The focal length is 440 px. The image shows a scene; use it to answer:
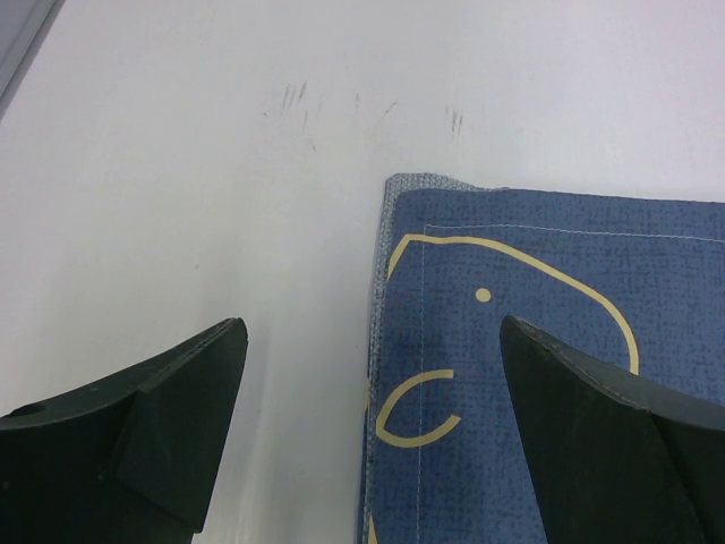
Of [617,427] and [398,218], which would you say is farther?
[398,218]

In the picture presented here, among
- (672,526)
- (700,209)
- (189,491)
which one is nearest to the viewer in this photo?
(672,526)

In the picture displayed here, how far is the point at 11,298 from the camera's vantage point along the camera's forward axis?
0.20 m

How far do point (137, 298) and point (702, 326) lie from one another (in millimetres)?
251

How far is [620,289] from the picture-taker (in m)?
0.19

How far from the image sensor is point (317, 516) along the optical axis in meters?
0.17

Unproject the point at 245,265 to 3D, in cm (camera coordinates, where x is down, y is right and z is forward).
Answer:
(-0.3, -5.8, 20.8)

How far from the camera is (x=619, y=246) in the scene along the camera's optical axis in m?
0.20

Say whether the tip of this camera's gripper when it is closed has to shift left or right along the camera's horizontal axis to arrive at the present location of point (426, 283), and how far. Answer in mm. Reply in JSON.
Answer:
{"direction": "right", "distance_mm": 25}

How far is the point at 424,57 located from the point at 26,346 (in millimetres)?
254

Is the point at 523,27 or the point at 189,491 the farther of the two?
the point at 523,27

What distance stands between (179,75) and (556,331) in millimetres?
249

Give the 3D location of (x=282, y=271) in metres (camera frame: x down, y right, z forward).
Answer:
(-0.001, -0.040, 0.206)

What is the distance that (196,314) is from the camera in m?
0.20

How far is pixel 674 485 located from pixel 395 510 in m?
0.12

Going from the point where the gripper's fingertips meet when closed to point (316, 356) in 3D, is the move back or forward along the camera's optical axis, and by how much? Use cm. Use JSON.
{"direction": "forward", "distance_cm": 4.0}

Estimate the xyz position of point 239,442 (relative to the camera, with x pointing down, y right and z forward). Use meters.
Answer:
(0.068, -0.051, 0.176)

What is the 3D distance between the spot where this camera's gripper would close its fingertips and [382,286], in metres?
0.05

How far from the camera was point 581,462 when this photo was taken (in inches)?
3.59

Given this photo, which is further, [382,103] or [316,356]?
[382,103]

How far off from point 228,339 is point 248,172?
0.12m

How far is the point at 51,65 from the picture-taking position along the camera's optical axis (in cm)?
26.5

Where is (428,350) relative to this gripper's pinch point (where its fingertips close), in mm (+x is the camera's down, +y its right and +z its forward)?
(14, 25, 38)

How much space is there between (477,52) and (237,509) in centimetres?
26.6

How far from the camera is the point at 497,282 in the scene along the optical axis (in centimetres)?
19.8

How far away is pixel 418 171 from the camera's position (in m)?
0.23

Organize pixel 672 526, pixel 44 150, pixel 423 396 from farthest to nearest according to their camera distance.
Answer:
pixel 44 150 > pixel 423 396 > pixel 672 526
